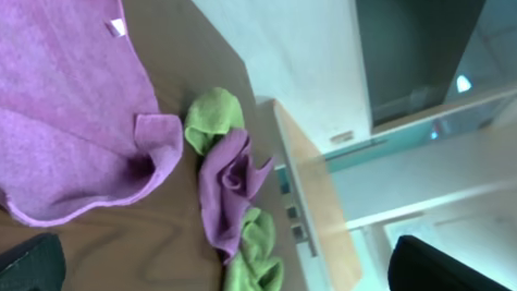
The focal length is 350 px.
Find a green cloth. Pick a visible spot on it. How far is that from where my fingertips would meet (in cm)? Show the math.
Where the fingertips would meet: at (220, 252), depth ≈ 9.5 cm
Green cloth: at (214, 116), depth ≈ 54.2 cm
Forward = object depth - fingertip depth = 54.2 - 9.5 = 44.7 cm
Right of the fingertips ≈ -1.4 cm
Down from the fingertips ≈ -5.1 cm
Straight-line distance = sqrt(forward^2 + right^2 + down^2) = sqrt(44.7^2 + (-1.4)^2 + (-5.1)^2) = 45.0 cm
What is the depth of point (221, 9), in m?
0.915
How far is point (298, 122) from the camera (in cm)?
160.8
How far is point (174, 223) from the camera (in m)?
0.430
